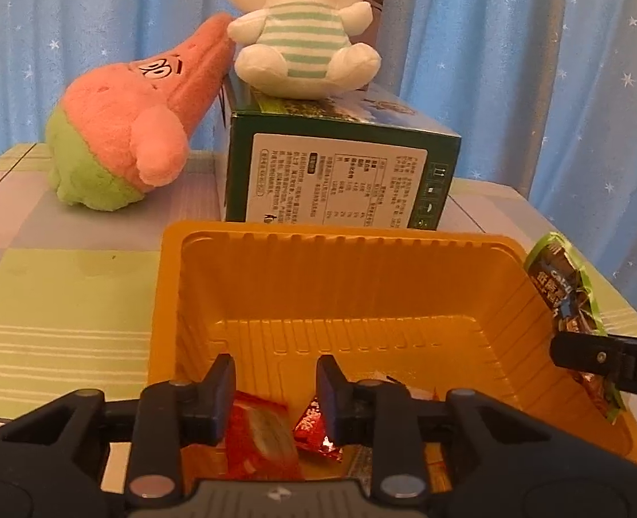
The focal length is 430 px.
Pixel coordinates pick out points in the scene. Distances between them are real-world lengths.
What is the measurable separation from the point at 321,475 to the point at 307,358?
0.284 feet

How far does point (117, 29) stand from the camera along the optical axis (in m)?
0.577

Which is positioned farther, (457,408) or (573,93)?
(573,93)

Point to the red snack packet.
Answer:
(258, 434)

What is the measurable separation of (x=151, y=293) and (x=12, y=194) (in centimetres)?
23.9

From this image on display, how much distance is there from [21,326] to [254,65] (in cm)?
26.0

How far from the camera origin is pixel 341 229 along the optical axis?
291 millimetres

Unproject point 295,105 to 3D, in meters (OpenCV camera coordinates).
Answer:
(-0.017, -0.125, 0.333)

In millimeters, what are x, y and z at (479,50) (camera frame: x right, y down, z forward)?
(279, -349, 625)

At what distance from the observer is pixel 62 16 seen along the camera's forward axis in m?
0.554

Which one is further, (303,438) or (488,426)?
(303,438)

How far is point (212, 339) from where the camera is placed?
276 mm

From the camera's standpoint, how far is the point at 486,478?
0.060m

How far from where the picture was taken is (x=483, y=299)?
0.334m

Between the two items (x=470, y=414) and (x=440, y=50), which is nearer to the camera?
(x=470, y=414)

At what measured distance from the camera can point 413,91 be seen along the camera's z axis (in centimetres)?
68.2

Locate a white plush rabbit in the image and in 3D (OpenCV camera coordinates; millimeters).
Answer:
(301,18), at (-10, -194, 307)

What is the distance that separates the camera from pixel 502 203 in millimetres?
600

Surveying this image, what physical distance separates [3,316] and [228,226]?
0.606 feet

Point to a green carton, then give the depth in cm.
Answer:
[341,179], 35.3 cm

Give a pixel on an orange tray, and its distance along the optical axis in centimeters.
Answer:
(404, 293), 32.0 centimeters
